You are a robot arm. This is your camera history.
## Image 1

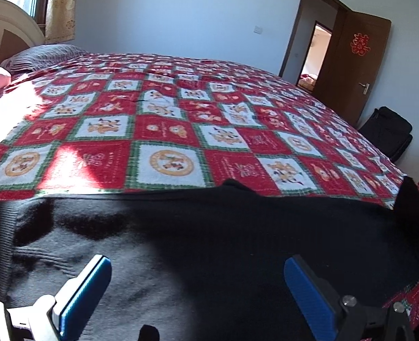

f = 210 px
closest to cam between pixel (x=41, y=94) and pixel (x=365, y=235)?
Pixel (x=365, y=235).
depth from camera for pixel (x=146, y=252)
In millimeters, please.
Roughly 139 mm.
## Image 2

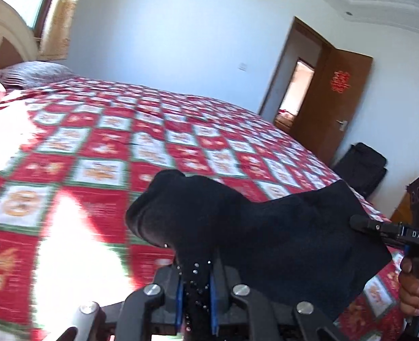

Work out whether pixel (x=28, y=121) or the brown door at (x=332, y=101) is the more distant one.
The brown door at (x=332, y=101).
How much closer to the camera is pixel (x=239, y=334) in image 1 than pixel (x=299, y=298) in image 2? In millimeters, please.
21 mm.
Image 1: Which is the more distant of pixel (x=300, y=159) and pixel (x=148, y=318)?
Pixel (x=300, y=159).
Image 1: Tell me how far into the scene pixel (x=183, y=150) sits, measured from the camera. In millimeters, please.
Roughly 270 mm.
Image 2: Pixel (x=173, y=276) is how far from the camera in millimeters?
Roughly 89 mm.
